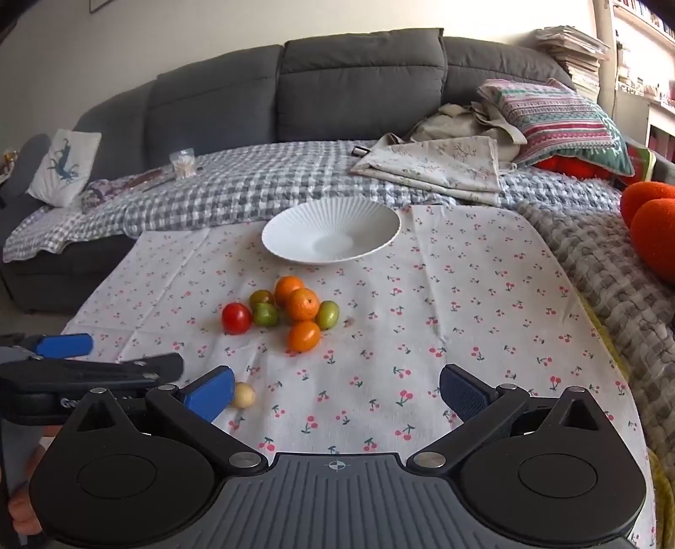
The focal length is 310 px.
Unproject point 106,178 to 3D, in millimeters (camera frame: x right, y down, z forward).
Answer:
(-1035, -508, 1053)

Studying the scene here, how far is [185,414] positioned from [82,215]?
3.559ft

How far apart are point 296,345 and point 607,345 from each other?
0.36 m

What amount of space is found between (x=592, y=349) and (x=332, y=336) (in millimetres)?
302

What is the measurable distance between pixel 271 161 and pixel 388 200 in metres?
0.38

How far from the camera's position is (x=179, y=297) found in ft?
1.44

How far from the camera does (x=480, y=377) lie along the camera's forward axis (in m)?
0.28

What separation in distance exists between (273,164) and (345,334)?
22.13 inches

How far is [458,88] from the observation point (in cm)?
85.5

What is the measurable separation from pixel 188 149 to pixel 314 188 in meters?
0.43

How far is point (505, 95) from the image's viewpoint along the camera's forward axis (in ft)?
2.05

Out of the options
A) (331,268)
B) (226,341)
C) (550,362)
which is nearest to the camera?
(550,362)

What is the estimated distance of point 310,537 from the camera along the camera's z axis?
3.7 centimetres

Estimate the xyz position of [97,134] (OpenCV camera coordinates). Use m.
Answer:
(-1.091, -0.710, 0.976)

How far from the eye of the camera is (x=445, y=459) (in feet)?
0.18

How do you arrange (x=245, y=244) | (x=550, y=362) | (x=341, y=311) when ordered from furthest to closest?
(x=245, y=244) > (x=341, y=311) > (x=550, y=362)

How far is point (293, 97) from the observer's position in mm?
946

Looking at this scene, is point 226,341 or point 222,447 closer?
point 222,447

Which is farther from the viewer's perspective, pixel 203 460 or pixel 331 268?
pixel 331 268

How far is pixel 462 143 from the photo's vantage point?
642mm

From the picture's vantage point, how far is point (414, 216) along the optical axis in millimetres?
536

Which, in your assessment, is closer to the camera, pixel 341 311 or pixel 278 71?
pixel 341 311

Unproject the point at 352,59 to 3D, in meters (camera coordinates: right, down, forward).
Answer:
(0.045, -0.801, 0.869)
